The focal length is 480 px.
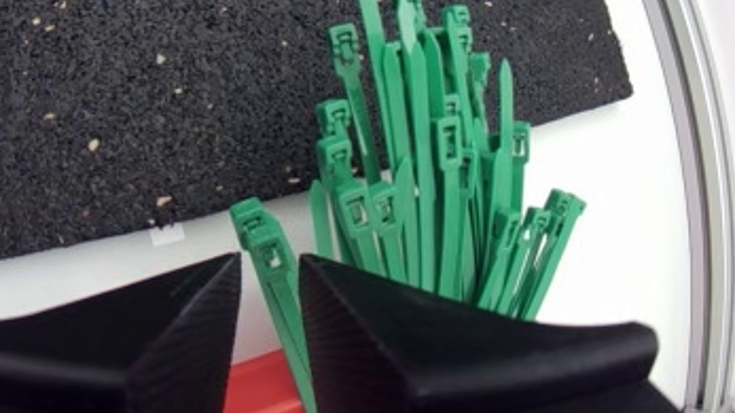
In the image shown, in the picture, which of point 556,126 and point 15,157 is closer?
point 15,157

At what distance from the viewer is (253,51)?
0.197 metres

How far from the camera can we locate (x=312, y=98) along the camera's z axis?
8.19 inches

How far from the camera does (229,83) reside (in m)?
0.194

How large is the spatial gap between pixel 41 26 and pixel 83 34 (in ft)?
0.068

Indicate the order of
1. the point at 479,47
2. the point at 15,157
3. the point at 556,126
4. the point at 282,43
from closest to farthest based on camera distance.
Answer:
the point at 15,157, the point at 282,43, the point at 479,47, the point at 556,126

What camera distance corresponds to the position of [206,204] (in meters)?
0.191

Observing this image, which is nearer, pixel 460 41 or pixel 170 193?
pixel 460 41

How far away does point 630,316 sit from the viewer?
1.047ft

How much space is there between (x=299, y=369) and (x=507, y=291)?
7.4 cm

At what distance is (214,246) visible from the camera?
20.0 centimetres

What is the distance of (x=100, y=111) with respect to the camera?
173 mm

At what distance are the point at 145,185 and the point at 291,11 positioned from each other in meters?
0.101

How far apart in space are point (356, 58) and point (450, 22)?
2.9 centimetres

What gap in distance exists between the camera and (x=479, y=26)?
0.244m

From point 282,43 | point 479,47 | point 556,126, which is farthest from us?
point 556,126

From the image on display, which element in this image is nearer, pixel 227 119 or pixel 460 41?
pixel 460 41

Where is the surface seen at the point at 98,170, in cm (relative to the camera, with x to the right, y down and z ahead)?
(-10.8, -1.2, 17.3)

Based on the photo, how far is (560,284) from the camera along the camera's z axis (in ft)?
0.932

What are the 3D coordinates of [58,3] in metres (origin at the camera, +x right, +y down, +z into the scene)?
(-0.131, -0.086, 0.162)

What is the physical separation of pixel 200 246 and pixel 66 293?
0.208ft

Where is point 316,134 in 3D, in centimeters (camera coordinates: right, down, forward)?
(-2.2, -3.2, 20.9)

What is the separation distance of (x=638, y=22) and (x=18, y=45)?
0.419 metres
